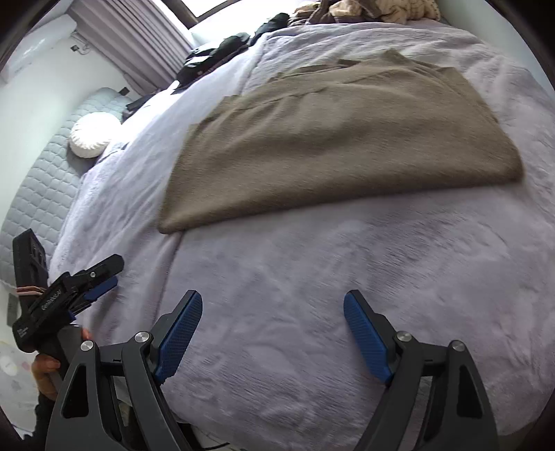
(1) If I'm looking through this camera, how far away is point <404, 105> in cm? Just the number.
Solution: 16.8
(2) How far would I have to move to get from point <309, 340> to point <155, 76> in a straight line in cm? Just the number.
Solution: 241.6
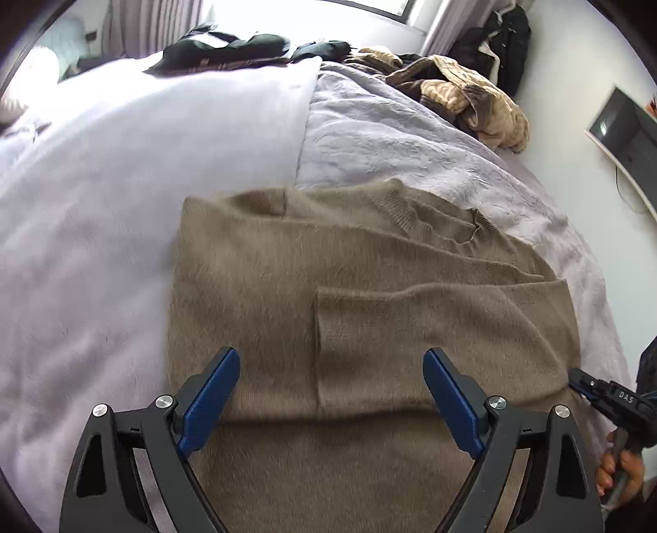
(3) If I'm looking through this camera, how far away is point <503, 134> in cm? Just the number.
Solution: 46.0
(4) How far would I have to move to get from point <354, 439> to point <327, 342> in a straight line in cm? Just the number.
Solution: 6.0
